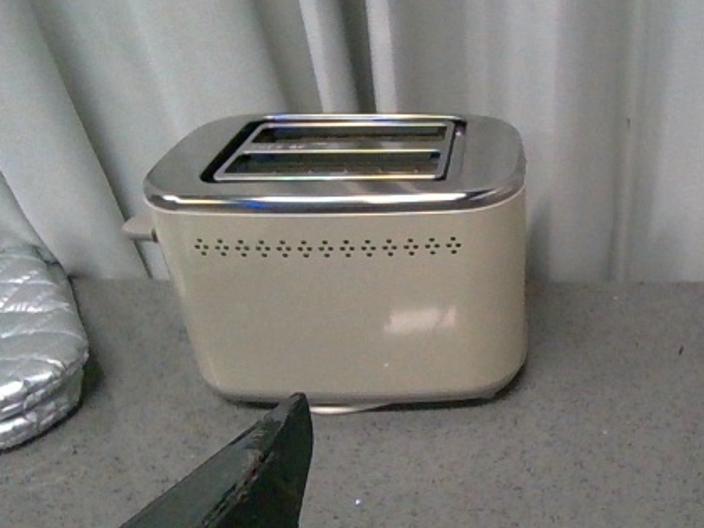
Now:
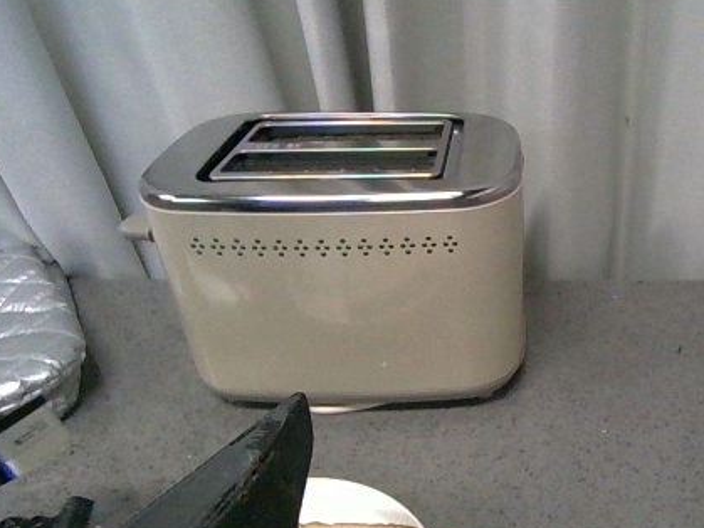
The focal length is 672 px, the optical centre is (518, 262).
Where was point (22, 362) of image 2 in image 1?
[25, 362]
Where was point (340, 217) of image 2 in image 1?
[343, 218]
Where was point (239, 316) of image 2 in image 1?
[242, 317]
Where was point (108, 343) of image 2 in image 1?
[110, 344]
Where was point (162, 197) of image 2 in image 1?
[166, 198]
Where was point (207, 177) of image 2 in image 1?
[211, 178]
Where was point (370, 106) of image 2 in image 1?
[372, 108]
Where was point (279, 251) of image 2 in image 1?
[283, 252]
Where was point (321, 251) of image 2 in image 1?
[325, 252]
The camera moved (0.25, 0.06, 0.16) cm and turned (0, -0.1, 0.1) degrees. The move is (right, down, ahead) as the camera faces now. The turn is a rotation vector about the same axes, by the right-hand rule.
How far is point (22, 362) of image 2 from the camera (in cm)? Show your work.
Match in image 1: (25, 362)
Lens distortion: small
Corrected for the turn = (25, 362) rotated by (0, 0.1, -0.1) degrees = (27, 363)
Shift in x = 27 - 22 = 5 px, too small to triangulate
Depth: about 48.1 cm
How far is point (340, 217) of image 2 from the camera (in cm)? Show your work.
Match in image 1: (343, 218)
Lens distortion: small
Corrected for the turn = (343, 218) rotated by (0, 0.1, -0.1) degrees = (344, 218)
Shift in x = 344 - 340 = 4 px, too small to triangulate
Depth: about 40.7 cm
